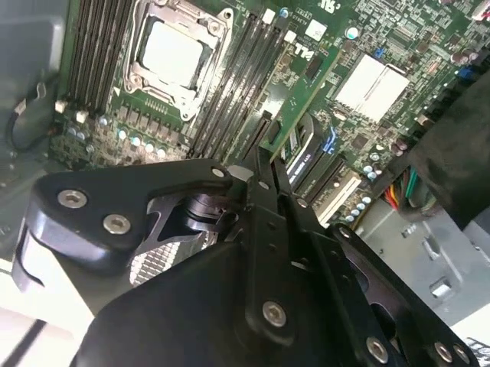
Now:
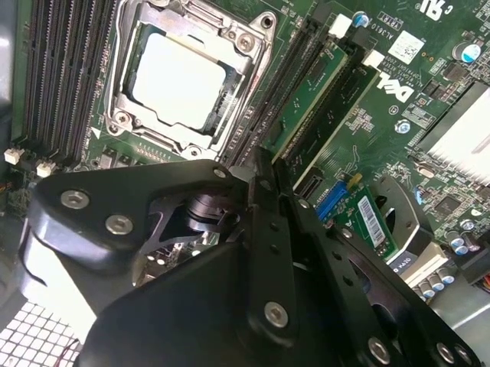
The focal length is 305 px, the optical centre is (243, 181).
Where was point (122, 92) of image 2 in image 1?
[135, 61]
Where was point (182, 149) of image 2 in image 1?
[175, 101]
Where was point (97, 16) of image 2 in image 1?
[121, 10]
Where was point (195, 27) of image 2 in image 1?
[183, 18]
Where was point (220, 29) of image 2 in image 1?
[198, 19]
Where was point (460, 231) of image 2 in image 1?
[371, 162]
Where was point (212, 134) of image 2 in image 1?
[195, 90]
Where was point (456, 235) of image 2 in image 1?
[368, 165]
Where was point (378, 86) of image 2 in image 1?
[301, 56]
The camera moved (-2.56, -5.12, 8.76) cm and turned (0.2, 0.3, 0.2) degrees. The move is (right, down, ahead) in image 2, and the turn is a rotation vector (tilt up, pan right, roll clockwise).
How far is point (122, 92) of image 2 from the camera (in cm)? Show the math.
Match in image 1: (135, 61)
Lens distortion: small
Corrected for the turn = (135, 61) rotated by (-0.2, -0.3, -0.2) degrees = (133, 62)
Parallax in y = 62 - 92 = -30 px
Pixels from centre = 62 - 181 = -119 px
Depth = (focal length · move down - pixels from centre · move ahead) / parallax = (305 · (-5.12) - (-119) · 8.76) / (-30) = (-1561.6 - (-1042.44)) / (-30) = -519.16 / (-30) = 17.3 cm
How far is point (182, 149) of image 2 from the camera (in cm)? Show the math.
Match in image 1: (175, 101)
Lens distortion: small
Corrected for the turn = (175, 101) rotated by (-0.2, -0.3, -0.2) degrees = (173, 102)
Parallax in y = 102 - 149 = -47 px
Pixels from centre = 102 - 181 = -79 px
Depth = (focal length · move down - pixels from centre · move ahead) / parallax = (305 · (-5.12) - (-79) · 8.76) / (-47) = (-1561.6 - (-692.04)) / (-47) = -869.56 / (-47) = 18.5 cm
